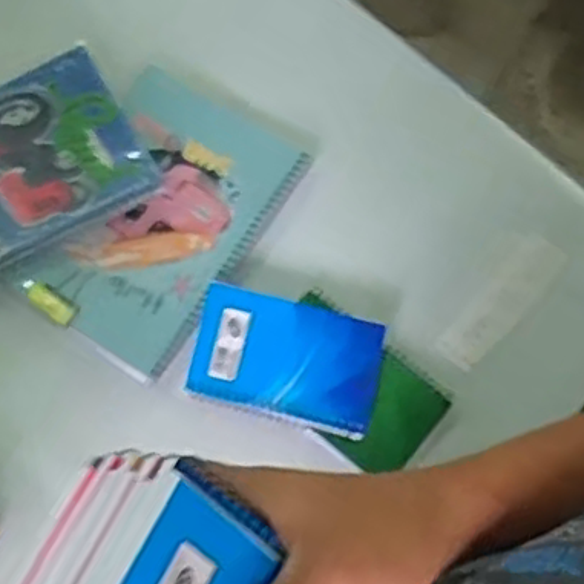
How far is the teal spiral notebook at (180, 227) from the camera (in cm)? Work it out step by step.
Opposite edges: (246, 112), (96, 346)
Actual size: about 21.0 cm
Size in pixels = sqrt((246 - 96)^2 + (346 - 112)^2) = 278 px
Focal length: about 880 px
Distance = focal length * actual size / size in pixels = 880 * 21.0 / 278 = 66.5 cm
